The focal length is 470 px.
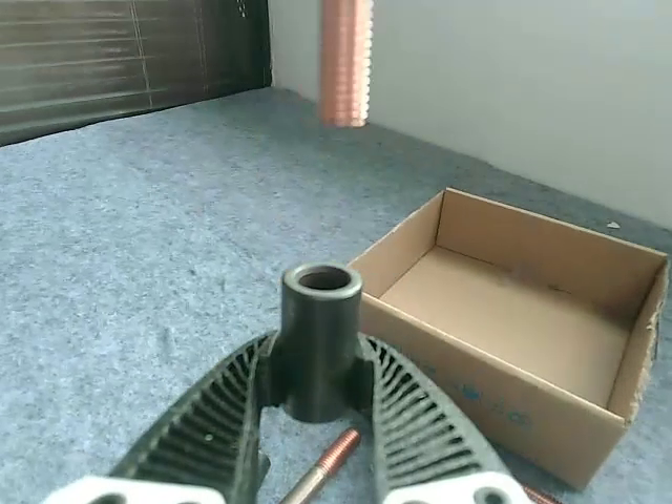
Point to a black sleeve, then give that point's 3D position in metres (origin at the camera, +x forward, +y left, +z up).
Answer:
[320, 332], at (0.102, 0.006, -0.017)

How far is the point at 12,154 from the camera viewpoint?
0.513 meters

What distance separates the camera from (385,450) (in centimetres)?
8.5

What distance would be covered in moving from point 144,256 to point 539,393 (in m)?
0.292

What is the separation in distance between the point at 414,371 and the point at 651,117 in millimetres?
397

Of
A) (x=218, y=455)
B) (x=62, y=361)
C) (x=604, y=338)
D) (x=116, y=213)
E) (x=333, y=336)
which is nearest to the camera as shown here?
(x=218, y=455)

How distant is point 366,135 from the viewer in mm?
584

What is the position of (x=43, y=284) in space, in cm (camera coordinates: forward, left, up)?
(33.3, 21.4, -2.2)

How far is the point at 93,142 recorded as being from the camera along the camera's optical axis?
54.8cm

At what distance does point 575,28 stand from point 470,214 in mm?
202

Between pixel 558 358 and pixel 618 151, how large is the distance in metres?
0.236

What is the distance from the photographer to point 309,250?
0.376m

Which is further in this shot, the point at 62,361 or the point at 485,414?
the point at 62,361

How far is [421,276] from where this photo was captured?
0.345 meters

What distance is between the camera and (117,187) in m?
0.458

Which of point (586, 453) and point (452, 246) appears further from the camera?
point (452, 246)

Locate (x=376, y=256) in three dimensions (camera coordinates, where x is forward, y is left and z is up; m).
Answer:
(0.297, -0.018, -0.003)

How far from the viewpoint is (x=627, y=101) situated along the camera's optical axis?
15.80 inches

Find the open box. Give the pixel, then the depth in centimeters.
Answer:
[492,395], 22.0 centimeters
